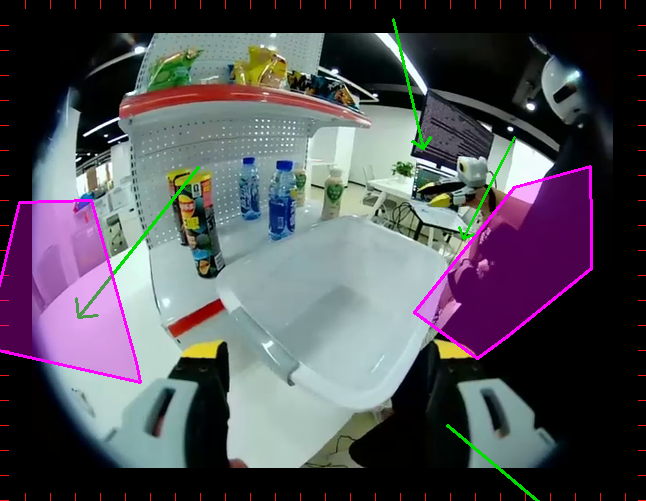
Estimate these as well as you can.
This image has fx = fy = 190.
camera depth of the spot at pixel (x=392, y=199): 2702 mm.
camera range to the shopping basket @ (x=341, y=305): 546 mm.
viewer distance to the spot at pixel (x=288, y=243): 395 mm.
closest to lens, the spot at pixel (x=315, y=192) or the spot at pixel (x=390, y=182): The spot at pixel (x=390, y=182).
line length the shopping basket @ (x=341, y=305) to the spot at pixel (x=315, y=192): 4089 mm.
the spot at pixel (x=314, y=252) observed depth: 470 mm.
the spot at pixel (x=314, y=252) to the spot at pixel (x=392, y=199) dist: 2579 mm.
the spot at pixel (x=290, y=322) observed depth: 465 mm.
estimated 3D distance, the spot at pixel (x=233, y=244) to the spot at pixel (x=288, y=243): 185 mm.
